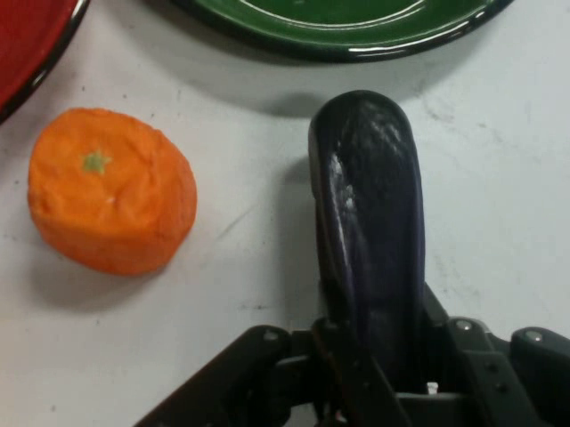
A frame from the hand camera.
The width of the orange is 6 cm.
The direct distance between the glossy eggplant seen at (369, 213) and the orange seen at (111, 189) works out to 9 cm.
